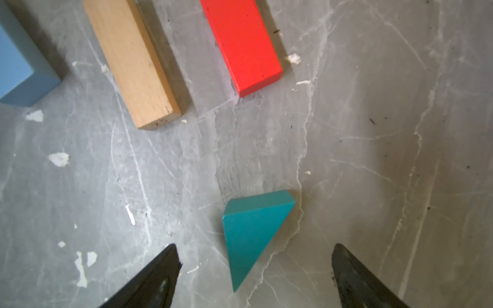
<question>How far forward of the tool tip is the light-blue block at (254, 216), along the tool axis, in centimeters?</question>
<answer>1.5 centimeters</answer>
